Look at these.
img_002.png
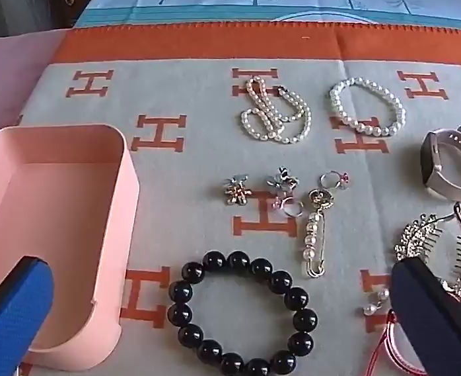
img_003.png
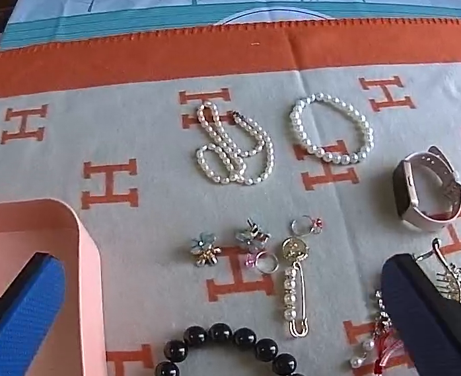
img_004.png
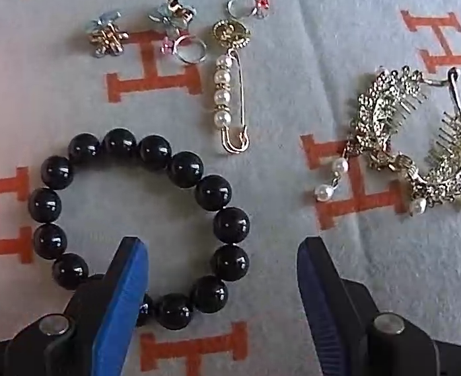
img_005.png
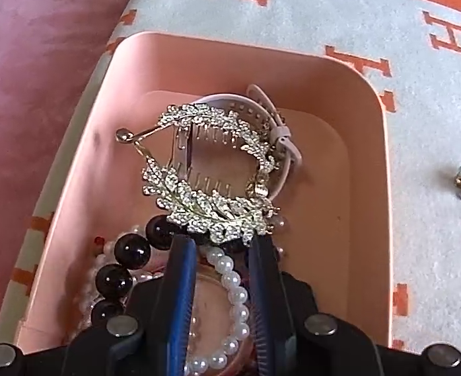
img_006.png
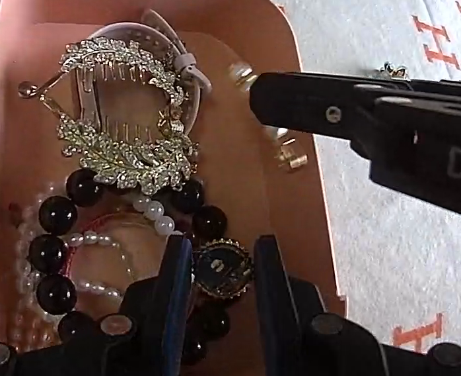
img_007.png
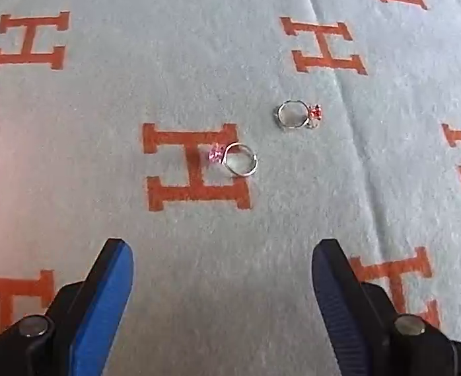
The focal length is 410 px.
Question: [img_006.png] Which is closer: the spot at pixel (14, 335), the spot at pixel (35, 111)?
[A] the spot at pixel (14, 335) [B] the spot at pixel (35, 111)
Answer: A

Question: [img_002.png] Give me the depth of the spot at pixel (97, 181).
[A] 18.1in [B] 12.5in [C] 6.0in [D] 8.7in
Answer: B

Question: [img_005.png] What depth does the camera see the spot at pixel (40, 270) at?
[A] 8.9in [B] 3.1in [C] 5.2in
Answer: C

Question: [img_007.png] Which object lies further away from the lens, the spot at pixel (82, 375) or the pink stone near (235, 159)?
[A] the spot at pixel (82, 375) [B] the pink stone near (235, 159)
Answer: B

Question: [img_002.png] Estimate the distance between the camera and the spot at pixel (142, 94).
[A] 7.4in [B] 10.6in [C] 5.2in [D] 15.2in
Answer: D

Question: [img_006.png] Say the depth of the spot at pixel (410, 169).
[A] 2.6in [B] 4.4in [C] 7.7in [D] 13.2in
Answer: A

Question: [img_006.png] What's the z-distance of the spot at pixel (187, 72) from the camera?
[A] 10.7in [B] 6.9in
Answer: B

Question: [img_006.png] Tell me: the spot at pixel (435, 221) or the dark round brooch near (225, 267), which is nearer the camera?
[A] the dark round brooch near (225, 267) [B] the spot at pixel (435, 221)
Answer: A

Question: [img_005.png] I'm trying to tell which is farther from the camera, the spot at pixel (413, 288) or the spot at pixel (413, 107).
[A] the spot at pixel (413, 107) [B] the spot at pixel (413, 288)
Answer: A

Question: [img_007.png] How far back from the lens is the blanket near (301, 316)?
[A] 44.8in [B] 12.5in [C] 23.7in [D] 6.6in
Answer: D

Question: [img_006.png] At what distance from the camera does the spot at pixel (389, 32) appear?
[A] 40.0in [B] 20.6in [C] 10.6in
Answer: C

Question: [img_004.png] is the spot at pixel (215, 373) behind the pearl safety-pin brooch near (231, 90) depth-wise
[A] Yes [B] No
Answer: B

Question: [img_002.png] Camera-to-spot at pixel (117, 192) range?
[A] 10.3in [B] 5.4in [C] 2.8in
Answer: A

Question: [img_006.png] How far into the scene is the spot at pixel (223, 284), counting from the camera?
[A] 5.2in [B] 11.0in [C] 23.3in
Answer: A

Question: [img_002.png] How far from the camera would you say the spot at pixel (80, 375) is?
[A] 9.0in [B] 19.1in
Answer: A

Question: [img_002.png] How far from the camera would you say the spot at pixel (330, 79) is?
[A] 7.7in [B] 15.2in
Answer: B

